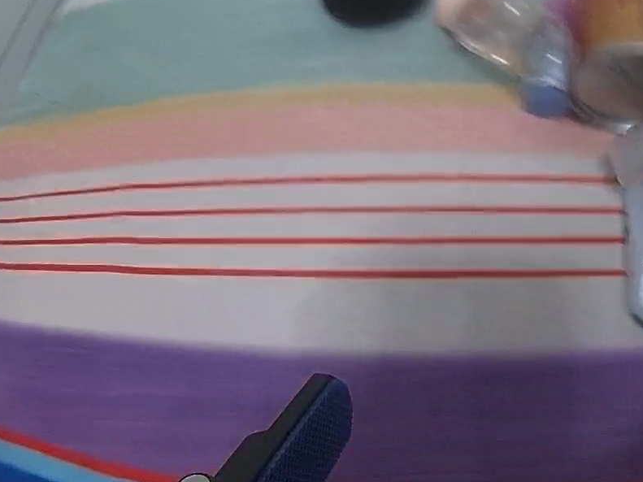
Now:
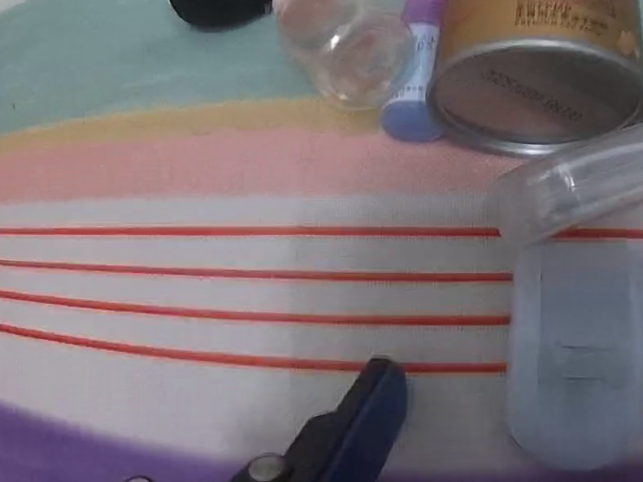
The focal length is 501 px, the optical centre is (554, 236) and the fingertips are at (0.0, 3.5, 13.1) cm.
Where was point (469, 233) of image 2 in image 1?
[592, 180]
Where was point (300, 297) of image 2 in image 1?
[470, 228]
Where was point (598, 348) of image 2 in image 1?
out of view
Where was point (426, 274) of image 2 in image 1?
[565, 208]
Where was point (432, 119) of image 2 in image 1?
[567, 100]
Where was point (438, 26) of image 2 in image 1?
[570, 36]
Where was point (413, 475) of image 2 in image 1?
[568, 352]
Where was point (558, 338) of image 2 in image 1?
out of view
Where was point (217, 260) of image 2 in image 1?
[397, 202]
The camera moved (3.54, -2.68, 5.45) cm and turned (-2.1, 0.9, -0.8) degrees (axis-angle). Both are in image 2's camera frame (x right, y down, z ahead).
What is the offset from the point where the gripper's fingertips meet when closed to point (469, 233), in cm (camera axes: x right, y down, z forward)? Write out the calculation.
Same point in image 1: (592, 180)
Lens distortion: small
With the camera's turn undone = (592, 180) rotated by (2.1, -0.9, 0.8) degrees = (585, 162)
Parallax in x = 585 - 469 = 116 px
Pixels from centre = 585 - 554 = 31 px
Depth = (focal length × move right - pixels from centre × move ahead) / parallax = (501 × 3.54 - 31 × 5.45) / 116 = (1773.54 - 168.95) / 116 = 1604.59 / 116 = 13.8 cm
Right of the camera = (x - centre x) × depth / focal length = (469 - 554) × 13.8 / 501 = -2.3 cm
Down from the camera = (y - centre y) × depth / focal length = (233 - 236) × 13.8 / 501 = -0.1 cm
From the fingertips = (right, down, depth) - fingertips = (-2.3, -0.1, 13.8) - (0.0, 3.5, 13.1) = (-2.3, -3.6, 0.7) cm
Between the fingers? no
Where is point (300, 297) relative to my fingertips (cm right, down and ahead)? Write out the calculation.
Same point in image 1: (470, 228)
Lens distortion: too large to triangulate
Estimated depth ≈ 11.9 cm
Right of the camera ≈ -6.7 cm
Down from the camera ≈ 1.6 cm
From the fingertips = (right, down, depth) - fingertips = (-6.7, 1.6, 11.9) - (0.0, 3.5, 13.1) = (-6.7, -1.9, -1.2) cm
Between the fingers? no
